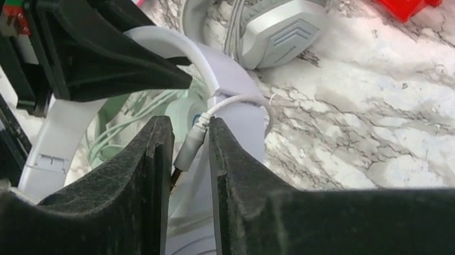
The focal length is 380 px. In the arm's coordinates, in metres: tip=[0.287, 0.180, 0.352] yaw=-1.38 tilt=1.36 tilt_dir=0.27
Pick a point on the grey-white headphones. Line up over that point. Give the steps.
Grey-white headphones: at (279, 25)
Spot straight below the gripper: (198, 132)
Error right in the picture ≈ 0.016 m
Error up in the picture ≈ 0.200 m
Picture right, in the arm's axes = (cos(yaw), sin(yaw)) = (cos(-1.38), sin(-1.38)) = (0.190, -0.982)
Picture up, in the arm's axes = (-sin(yaw), cos(yaw)) = (0.982, 0.190)
Move = error right × picture right + error up × picture up = 0.016 × (0.190, -0.982) + 0.200 × (0.982, 0.190) = (0.199, 0.022) m
Goal = tip + move = (0.287, 0.180) + (0.199, 0.022) = (0.486, 0.202) m
Length of the move = √(0.199² + 0.022²) = 0.200 m
Lined up before moving (within 0.02 m)? 0.200 ≥ 0.02, so no
